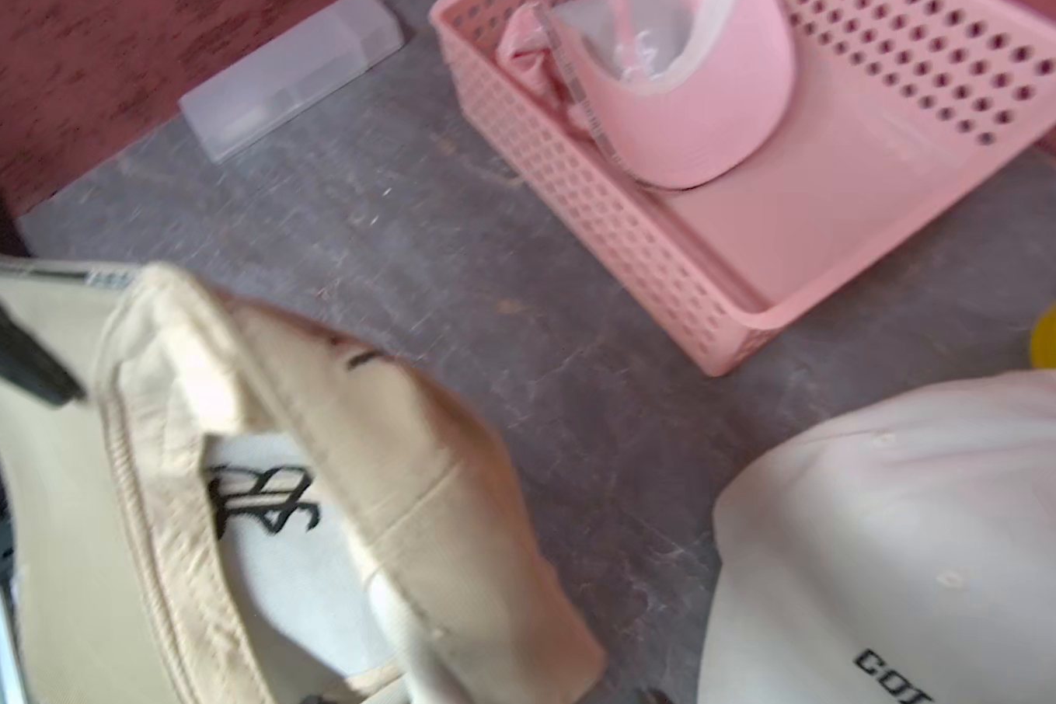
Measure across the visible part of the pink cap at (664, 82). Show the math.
True size: about 15.7 cm
Opposite edges: (580, 103), (794, 51)
Size in the image = sqrt((794 - 580)^2 + (103 - 51)^2) = 220 px
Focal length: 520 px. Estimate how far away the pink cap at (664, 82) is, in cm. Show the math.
Depth = focal length * true size / size in the image = 520 * 15.7 / 220 = 37.1 cm
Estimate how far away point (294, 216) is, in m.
0.458
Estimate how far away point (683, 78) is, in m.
0.404
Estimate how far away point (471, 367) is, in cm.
37.8
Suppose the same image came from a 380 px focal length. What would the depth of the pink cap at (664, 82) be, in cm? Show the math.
Depth = focal length * true size / size in the image = 380 * 15.7 / 220 = 27.1 cm
